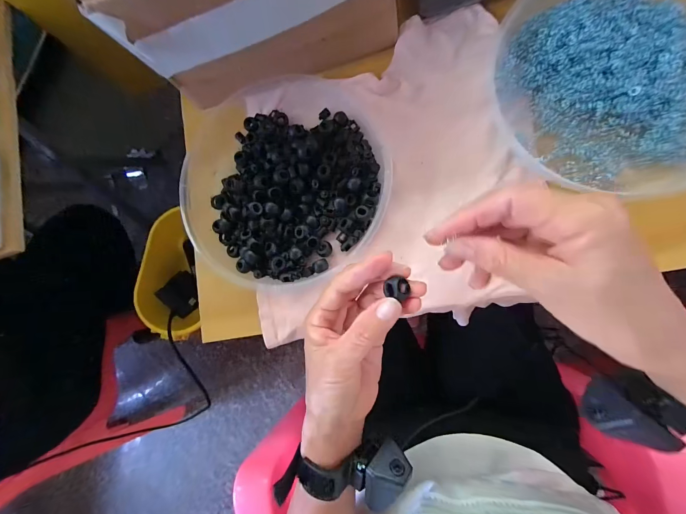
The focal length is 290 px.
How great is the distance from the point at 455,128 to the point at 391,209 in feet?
0.371

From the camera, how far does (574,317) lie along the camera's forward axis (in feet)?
0.526

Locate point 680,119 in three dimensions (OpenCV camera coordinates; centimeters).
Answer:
(30.9, -12.6, 26.5)

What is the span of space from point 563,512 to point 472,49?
44.2cm

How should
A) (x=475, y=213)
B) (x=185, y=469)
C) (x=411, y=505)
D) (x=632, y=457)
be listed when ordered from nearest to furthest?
(x=475, y=213) → (x=411, y=505) → (x=632, y=457) → (x=185, y=469)

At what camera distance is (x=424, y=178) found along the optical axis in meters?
0.313

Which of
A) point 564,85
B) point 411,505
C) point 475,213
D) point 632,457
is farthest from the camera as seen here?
point 632,457

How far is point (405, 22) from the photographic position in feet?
1.091

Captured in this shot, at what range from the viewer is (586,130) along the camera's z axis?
0.284m

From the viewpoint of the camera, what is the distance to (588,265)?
14.7 centimetres

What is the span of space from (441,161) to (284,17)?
0.227m

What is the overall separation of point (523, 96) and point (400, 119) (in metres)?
0.125

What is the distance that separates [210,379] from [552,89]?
101.6 cm

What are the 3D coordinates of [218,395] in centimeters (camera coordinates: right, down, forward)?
(-37.4, 41.5, 87.0)

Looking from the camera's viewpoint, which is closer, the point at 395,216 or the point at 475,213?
the point at 475,213

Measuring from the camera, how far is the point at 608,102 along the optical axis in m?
0.278

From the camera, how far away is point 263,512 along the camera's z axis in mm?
341

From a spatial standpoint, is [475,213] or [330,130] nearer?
[475,213]

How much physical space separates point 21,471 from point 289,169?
652 mm

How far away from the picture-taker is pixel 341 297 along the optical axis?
0.212 meters

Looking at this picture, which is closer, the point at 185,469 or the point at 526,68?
the point at 526,68

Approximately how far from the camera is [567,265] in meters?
0.153

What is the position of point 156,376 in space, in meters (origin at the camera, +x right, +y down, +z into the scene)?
(-0.603, 0.385, 0.937)
